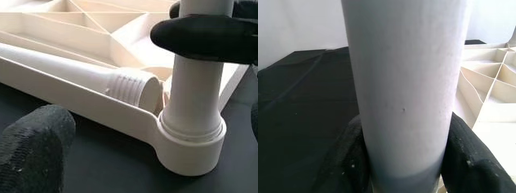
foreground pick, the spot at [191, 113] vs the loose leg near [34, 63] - The spot at [191, 113]
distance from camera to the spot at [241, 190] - 10.0 inches
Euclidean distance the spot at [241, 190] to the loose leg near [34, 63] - 9.1 inches
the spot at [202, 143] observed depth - 9.7 inches
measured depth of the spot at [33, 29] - 19.0 inches
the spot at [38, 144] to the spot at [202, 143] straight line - 7.3 inches
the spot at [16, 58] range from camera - 14.1 inches
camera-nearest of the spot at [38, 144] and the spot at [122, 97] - The spot at [38, 144]
